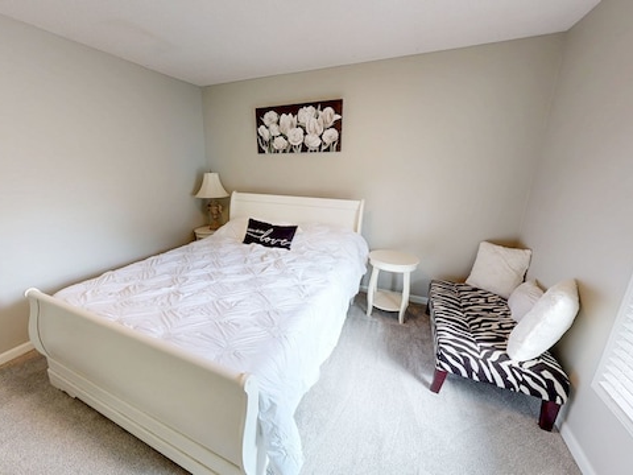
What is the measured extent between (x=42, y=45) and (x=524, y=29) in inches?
135

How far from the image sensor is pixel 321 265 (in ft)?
7.38

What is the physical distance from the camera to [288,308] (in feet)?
5.27

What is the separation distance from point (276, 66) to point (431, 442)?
10.2ft

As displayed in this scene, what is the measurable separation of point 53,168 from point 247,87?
2051 millimetres

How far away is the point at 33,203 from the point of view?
1.80 m

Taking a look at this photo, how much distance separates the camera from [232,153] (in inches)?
132

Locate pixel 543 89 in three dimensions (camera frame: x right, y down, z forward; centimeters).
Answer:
(168, -113, 244)

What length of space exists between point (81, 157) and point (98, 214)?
494 millimetres

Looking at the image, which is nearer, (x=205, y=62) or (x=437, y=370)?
(x=437, y=370)

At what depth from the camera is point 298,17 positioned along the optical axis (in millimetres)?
1843

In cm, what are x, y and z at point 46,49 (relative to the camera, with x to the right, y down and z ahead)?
(-195, -136, 178)

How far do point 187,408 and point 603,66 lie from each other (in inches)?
110

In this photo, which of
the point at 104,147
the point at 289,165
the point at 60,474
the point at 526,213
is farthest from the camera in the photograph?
the point at 289,165

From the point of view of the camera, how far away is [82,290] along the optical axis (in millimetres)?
1563

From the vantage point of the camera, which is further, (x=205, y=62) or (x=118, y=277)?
(x=205, y=62)

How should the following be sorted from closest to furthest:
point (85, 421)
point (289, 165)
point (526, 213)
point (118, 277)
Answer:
1. point (85, 421)
2. point (118, 277)
3. point (526, 213)
4. point (289, 165)

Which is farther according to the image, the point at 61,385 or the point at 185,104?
the point at 185,104

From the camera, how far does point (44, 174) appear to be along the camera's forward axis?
1.84 m

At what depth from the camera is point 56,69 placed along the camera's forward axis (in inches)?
72.8

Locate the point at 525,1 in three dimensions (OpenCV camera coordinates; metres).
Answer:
(1.19, -1.38, 1.87)

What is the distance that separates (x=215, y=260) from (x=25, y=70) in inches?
73.3

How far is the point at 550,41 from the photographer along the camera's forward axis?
2.34 meters
